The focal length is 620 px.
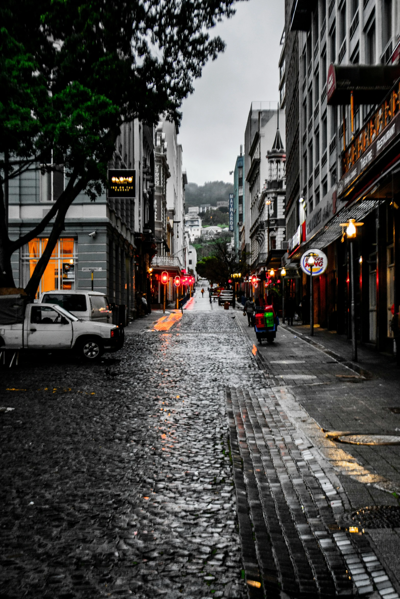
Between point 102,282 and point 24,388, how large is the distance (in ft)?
61.5

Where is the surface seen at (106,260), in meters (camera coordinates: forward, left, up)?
(30.03, 4.56, 1.91)

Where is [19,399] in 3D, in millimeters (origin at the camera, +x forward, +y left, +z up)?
(10281, 2995, -1665)

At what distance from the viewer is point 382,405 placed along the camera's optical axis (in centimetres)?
925

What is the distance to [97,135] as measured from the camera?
16.3 metres

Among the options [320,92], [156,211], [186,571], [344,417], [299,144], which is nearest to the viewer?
[186,571]

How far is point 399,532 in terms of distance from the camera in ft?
13.5

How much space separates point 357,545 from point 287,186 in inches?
2085

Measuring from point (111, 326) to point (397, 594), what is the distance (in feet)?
45.0

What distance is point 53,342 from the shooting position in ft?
53.2

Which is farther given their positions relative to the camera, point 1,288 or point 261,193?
point 261,193

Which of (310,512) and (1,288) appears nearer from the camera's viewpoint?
(310,512)

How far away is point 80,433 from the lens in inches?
299

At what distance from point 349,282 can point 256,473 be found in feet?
56.1

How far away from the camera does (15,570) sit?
3682 mm

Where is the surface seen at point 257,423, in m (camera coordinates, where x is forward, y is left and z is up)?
(8.35, -0.78, -1.67)

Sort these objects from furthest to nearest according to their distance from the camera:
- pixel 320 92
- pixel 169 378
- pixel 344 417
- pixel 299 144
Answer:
pixel 299 144, pixel 320 92, pixel 169 378, pixel 344 417

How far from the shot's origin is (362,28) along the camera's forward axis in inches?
810

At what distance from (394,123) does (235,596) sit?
938cm

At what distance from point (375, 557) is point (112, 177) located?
24969 millimetres

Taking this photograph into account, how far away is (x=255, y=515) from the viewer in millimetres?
4656

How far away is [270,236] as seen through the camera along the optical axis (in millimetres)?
73438

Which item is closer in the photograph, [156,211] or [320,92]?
[320,92]
